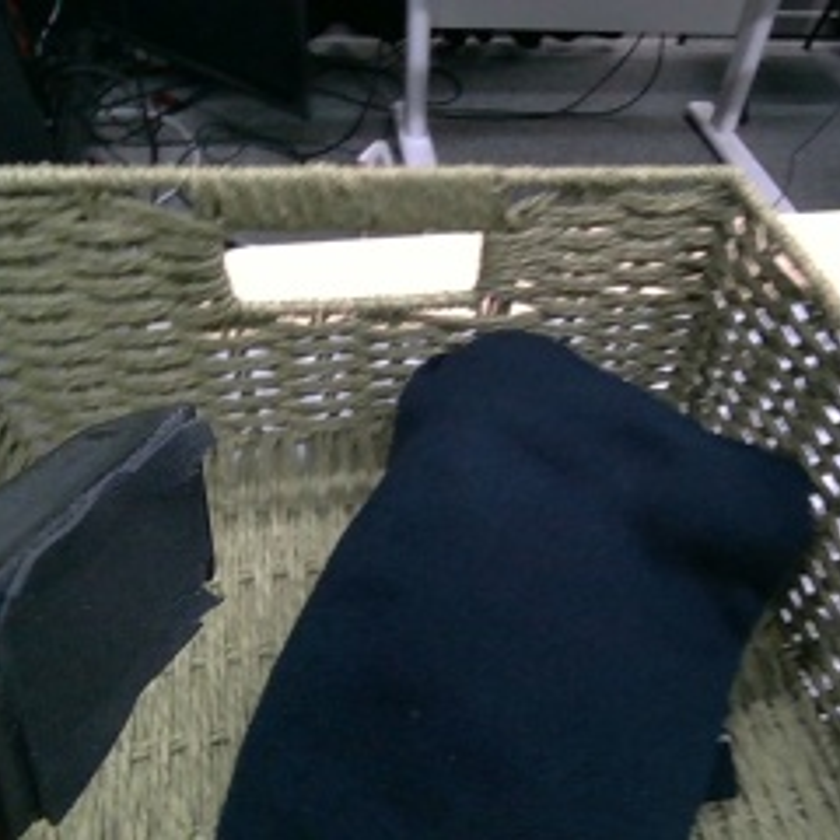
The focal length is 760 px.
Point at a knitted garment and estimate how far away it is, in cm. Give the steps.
Position in the image: (568, 551)
Edges: (329, 562), (716, 734)
Size in the image = sqrt((716 - 329)**2 + (734 - 562)**2) = 424 px
True size ~ 11.3 cm
Distance = focal length * true size / size in the image = 760 * 11.3 / 424 = 20.3 cm
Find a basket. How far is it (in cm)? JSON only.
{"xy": [12, 306], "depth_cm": 23.0}
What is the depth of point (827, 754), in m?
0.238
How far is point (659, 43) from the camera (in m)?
2.164
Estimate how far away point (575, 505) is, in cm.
21.9
